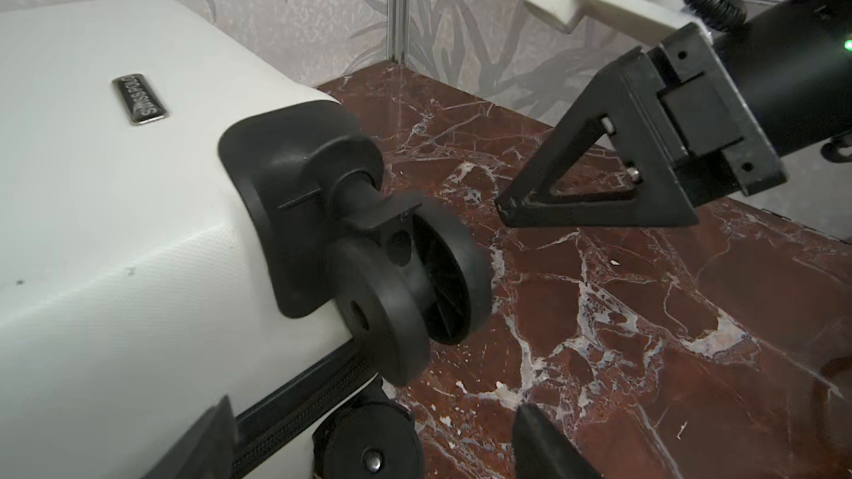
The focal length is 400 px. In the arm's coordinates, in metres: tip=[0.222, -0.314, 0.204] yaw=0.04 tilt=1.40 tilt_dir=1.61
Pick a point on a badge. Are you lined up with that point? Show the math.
Badge: at (139, 98)
Where the gripper would land if lowered vertically: below the image
Error right in the image ≈ -0.106 m
Error up in the image ≈ 0.133 m
Image right, in the arm's axes = (cos(yaw), sin(yaw)) = (cos(0.04), sin(0.04)) = (0.999, 0.040)
Image up, in the arm's axes = (-sin(yaw), cos(yaw)) = (-0.040, 0.999)
Move = error right · image right + error up · image up = -0.106 · (0.999, 0.040) + 0.133 · (-0.040, 0.999) = (-0.111, 0.129) m
Target = tip + move = (0.222, -0.314) + (-0.111, 0.129) = (0.111, -0.185) m
Distance to move = √((-0.111)² + 0.129²) = 0.170 m
Lined up (within 0.02 m)? 0.170 ≥ 0.02, so no
